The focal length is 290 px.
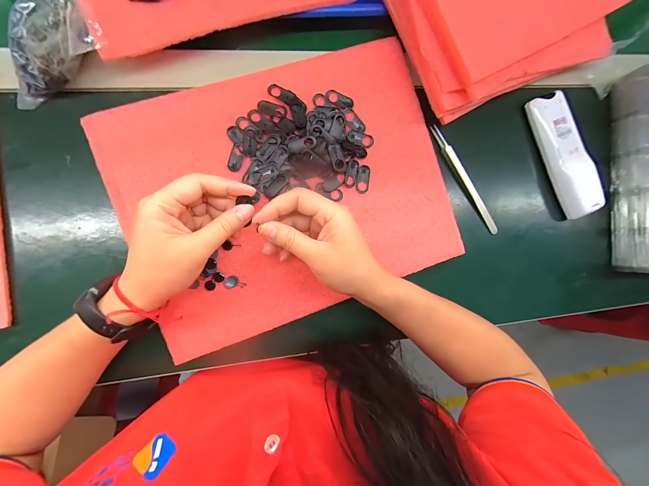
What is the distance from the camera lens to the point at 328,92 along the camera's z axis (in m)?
0.315

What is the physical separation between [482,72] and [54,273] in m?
0.476

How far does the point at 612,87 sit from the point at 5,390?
2.422 ft

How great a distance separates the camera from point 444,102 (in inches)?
11.81

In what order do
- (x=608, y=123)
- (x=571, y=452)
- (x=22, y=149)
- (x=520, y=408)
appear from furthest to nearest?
1. (x=608, y=123)
2. (x=22, y=149)
3. (x=520, y=408)
4. (x=571, y=452)

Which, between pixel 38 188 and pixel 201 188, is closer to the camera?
pixel 201 188

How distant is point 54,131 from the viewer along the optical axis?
0.930 feet

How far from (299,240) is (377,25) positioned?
273 mm

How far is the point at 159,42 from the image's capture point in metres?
0.267

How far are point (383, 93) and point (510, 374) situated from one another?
33.5cm

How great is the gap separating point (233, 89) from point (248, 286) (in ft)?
0.688

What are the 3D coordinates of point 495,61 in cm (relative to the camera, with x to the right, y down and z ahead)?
(17.4, -18.4, 29.0)

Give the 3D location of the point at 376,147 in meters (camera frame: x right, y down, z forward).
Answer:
(0.059, -0.109, 0.325)

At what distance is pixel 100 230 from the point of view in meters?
0.297

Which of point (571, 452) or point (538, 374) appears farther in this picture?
point (538, 374)

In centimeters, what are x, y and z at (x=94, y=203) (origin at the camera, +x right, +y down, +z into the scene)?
(-23.8, -4.1, 29.6)

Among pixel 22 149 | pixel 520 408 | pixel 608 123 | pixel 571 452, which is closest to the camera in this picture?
pixel 571 452

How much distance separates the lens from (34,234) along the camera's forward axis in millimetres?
284

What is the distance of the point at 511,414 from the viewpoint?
23.5 centimetres

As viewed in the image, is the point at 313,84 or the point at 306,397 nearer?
the point at 306,397

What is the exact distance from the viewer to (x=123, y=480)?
18.4 cm

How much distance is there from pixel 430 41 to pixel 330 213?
0.690 ft

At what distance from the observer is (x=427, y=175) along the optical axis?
33.9 centimetres
